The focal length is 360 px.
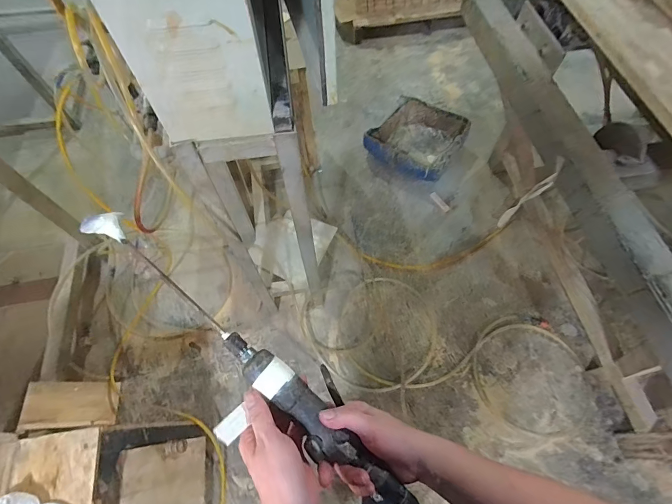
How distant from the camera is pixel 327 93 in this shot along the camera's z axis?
0.559 meters

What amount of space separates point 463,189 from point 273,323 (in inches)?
38.92

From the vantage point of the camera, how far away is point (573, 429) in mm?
1218

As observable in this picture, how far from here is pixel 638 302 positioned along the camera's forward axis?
2.177 feet

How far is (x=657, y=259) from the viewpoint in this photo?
65.2cm

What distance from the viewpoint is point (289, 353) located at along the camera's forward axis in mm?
1321

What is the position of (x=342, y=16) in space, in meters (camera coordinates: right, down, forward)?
(0.037, -1.302, 2.010)

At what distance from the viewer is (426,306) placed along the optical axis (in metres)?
1.404

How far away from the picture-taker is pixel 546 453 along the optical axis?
1178 millimetres

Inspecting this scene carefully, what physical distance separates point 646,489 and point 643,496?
0.324 ft

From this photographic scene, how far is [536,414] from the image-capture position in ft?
4.039

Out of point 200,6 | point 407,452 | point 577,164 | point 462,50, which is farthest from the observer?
point 462,50

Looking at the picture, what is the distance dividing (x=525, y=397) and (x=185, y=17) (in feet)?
4.626

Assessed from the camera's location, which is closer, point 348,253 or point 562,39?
point 562,39

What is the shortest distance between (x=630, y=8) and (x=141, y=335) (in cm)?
164.9

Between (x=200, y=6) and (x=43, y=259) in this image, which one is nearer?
(x=200, y=6)

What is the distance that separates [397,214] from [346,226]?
23.5 cm

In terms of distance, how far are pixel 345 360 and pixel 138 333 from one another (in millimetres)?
788

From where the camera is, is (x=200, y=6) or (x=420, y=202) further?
(x=420, y=202)

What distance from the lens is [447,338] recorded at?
1.350 metres

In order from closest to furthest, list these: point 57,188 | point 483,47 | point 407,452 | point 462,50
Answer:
point 407,452 < point 483,47 < point 57,188 < point 462,50

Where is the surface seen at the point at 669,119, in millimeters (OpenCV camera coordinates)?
(528, -210, 575)

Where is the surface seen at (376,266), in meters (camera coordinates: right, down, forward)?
(0.163, 0.057, 1.484)
